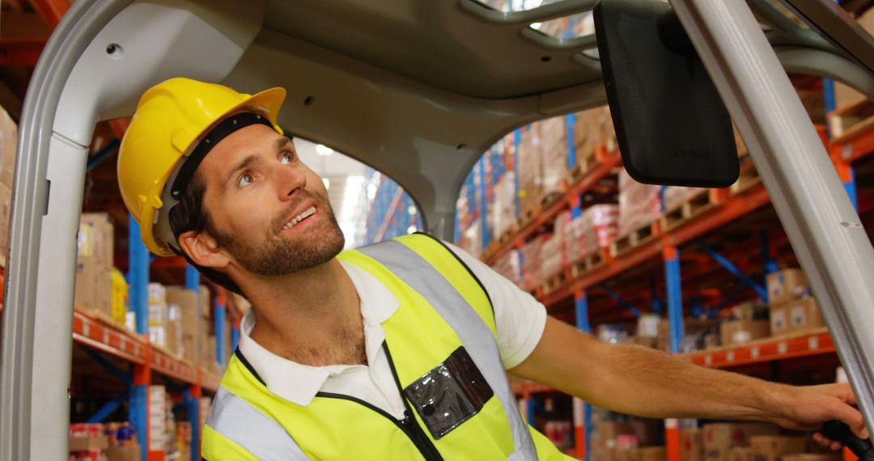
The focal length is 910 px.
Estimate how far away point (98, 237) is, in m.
4.680
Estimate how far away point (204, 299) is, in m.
8.273
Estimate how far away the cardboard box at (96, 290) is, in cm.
422.7
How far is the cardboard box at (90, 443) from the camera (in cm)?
417.6
